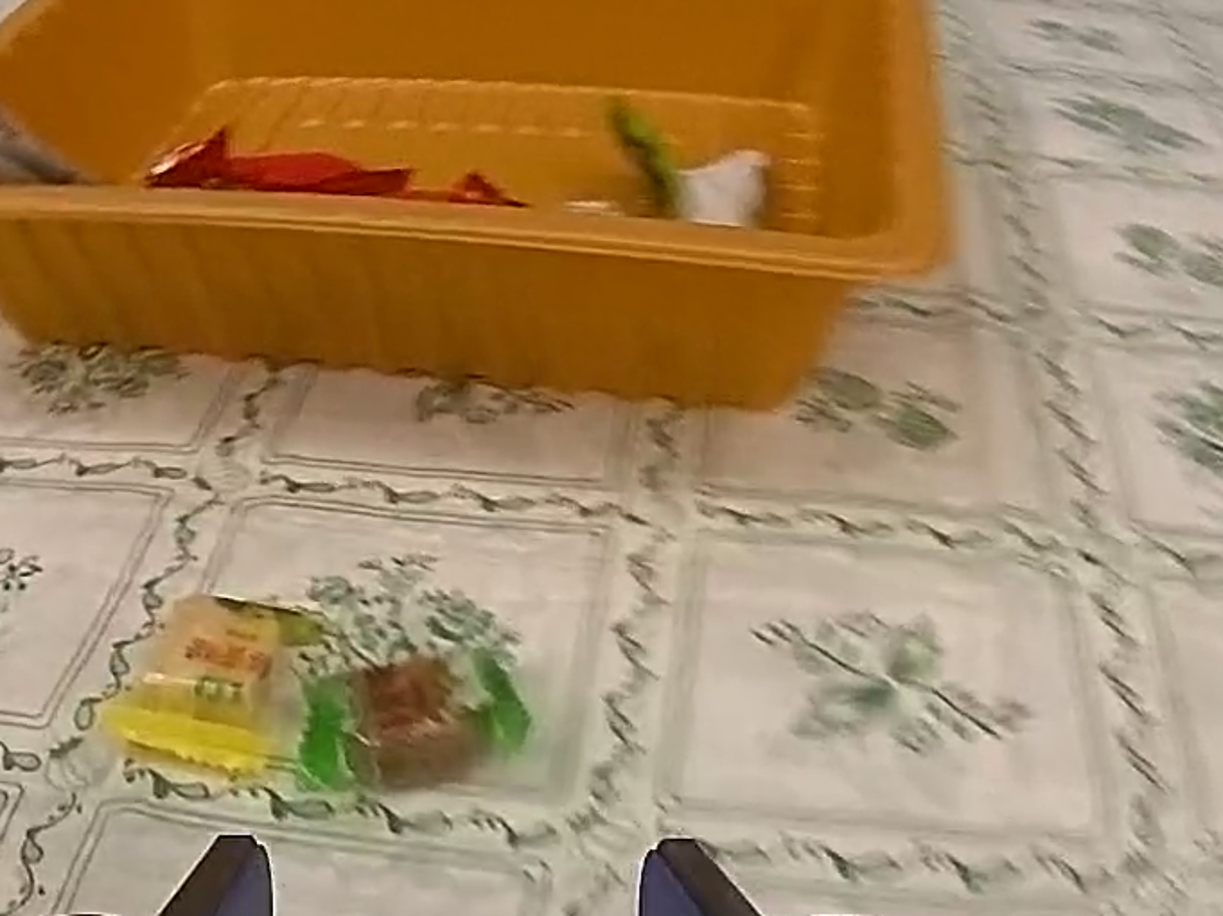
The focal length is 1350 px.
Query: Counting pixel columns from the left edge, does the yellow-wrapped snack at <214, 679> sit in a higher-numbered column than the green-wrapped snack at <424, 717>?
Result: no
Query: If the arm must grab whichever item is horizontally nearer the right edge of the image, which does it take, the yellow-wrapped snack at <214, 679> or the green-wrapped snack at <424, 717>?
Result: the green-wrapped snack
